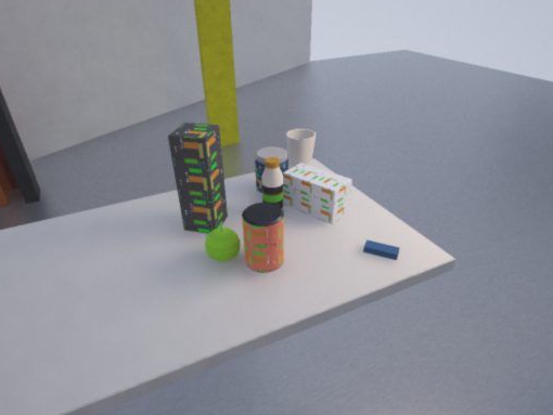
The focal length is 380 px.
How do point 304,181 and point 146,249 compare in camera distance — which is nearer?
point 146,249

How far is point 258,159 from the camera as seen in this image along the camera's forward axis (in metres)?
0.896

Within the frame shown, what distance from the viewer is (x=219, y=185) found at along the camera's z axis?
78.1 centimetres

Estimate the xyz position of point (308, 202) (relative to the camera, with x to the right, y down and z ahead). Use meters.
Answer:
(0.070, -0.012, 0.840)

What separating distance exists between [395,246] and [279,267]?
228 millimetres

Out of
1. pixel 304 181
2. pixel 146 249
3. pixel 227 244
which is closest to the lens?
pixel 227 244

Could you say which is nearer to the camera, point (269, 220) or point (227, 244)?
point (269, 220)

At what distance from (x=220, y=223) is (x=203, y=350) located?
317 millimetres

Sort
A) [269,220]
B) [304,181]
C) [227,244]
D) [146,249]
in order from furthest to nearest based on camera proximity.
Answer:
[304,181] → [146,249] → [227,244] → [269,220]

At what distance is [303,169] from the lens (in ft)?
2.836

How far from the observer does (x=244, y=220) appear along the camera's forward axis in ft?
2.125

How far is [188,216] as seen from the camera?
0.785 m

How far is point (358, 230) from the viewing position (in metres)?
0.804

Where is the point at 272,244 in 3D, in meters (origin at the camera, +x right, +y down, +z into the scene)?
(-0.007, 0.064, 0.658)

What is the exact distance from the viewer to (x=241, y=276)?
0.683 meters

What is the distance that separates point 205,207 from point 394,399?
0.913 meters

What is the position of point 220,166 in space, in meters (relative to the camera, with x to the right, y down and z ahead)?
(-0.114, -0.084, 0.775)

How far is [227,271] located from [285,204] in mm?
257

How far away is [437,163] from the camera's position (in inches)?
105.52

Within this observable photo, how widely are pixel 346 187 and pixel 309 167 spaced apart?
0.107 m

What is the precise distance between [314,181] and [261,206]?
18.2cm

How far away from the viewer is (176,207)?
889mm
